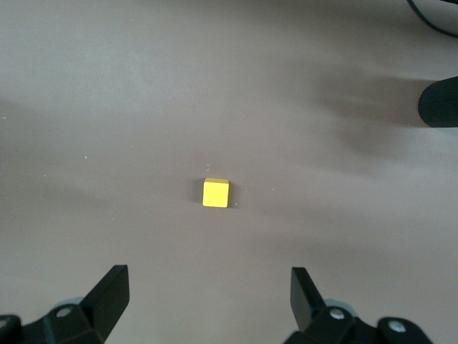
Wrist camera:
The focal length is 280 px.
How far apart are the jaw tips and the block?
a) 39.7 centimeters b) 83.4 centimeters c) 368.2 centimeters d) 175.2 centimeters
a
